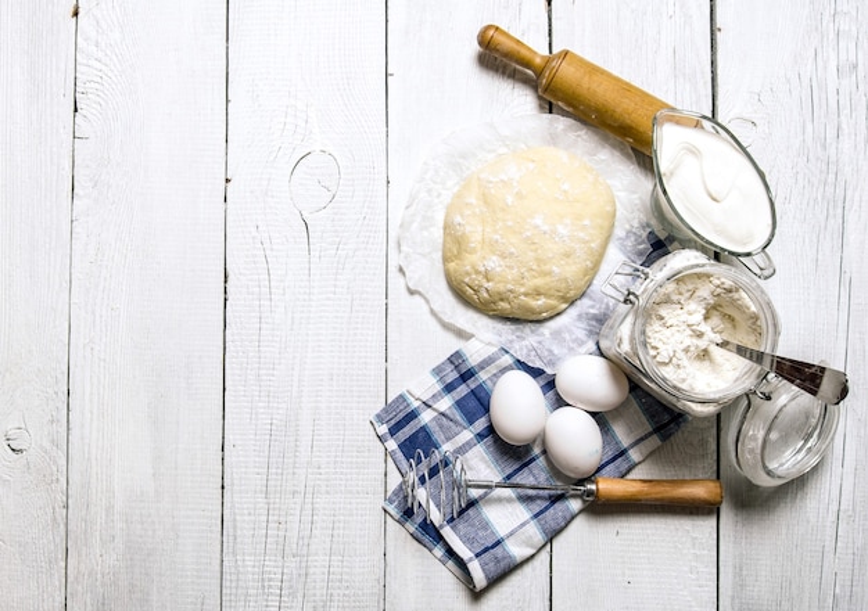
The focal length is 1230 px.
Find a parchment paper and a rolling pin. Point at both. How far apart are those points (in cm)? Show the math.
Parchment paper: at (467, 162), depth: about 96.9 cm
Rolling pin: at (583, 87), depth: about 93.7 cm
Difference in the image plane: about 10.2 cm
Depth difference = 96.9 - 93.7 = 3.2 cm
Straight-line distance = sqrt(difference in the image plane^2 + depth difference^2) = sqrt(10.2^2 + 3.2^2) = 10.7 cm
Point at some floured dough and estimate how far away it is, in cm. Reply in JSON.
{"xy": [527, 233], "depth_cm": 92.6}
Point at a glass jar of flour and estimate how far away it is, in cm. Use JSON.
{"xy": [707, 372], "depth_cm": 89.2}
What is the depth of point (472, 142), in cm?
96.8
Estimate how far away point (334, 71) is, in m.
0.980
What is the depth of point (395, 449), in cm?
96.1
